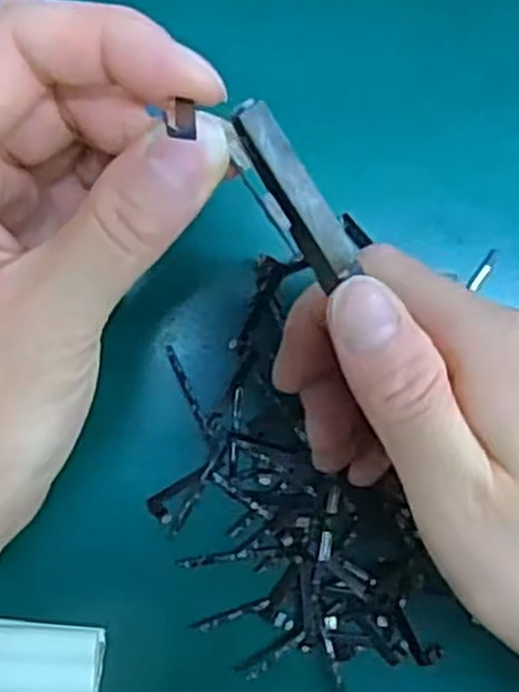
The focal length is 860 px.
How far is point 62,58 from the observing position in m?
0.173

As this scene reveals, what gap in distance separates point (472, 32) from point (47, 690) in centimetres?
25.5

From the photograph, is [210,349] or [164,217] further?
[210,349]

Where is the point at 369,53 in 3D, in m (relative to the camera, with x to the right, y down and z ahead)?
(0.037, -0.096, 0.289)

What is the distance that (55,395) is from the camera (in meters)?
0.180

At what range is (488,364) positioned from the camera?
192 millimetres

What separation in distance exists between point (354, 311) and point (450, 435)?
3.5cm

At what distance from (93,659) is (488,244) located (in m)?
0.188

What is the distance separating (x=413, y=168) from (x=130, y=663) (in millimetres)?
193

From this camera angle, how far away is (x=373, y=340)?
0.191m

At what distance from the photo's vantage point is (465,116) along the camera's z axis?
29.2 centimetres

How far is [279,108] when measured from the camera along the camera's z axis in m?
0.291

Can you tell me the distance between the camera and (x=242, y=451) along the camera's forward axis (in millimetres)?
283

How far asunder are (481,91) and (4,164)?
17.1cm

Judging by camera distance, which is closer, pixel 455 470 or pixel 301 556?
pixel 455 470

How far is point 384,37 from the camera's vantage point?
0.948 feet

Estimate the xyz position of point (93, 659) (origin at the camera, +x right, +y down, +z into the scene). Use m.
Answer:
(-0.053, 0.100, 0.269)

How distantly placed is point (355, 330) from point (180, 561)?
0.128m

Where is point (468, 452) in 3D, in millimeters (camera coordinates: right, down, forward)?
(46, 23, 186)

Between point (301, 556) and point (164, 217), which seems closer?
point (164, 217)

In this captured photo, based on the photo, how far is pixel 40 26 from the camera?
17.1cm
